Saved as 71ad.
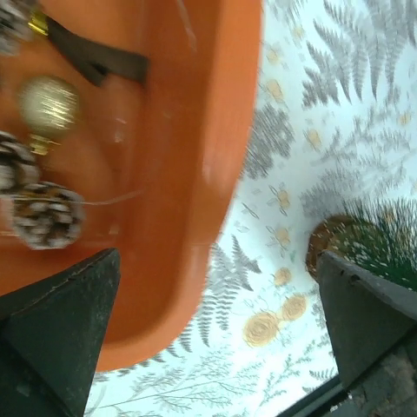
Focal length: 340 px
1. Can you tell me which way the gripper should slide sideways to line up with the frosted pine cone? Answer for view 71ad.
left
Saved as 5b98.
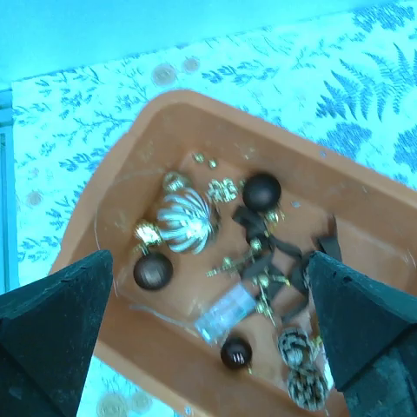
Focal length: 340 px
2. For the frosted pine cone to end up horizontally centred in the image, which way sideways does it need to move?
left
